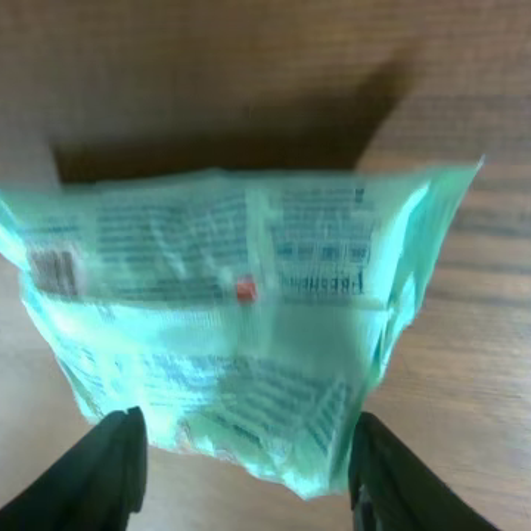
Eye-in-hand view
[request] What move in the plane perpendicular to the gripper's axis makes the tool tip face the green packet at (x=223, y=285) head-on?
[reply] left: 0.2 centimetres; up: 2.4 centimetres
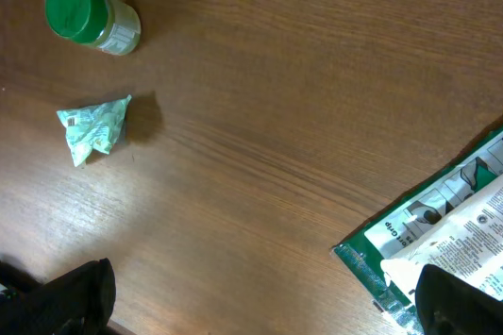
[request] What move in the plane perpendicular to the gripper's axis makes the tool tip face the jar at (x=95, y=23) head-on?
[reply] left: 17.9 centimetres; up: 7.9 centimetres
